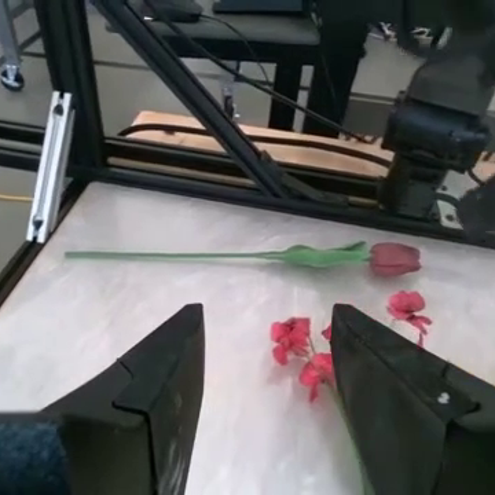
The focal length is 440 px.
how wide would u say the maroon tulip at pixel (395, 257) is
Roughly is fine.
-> 3 cm.
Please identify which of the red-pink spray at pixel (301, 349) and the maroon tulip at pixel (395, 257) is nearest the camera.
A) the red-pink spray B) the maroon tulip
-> A
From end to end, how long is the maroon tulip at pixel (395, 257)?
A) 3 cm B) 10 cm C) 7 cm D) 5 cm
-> D
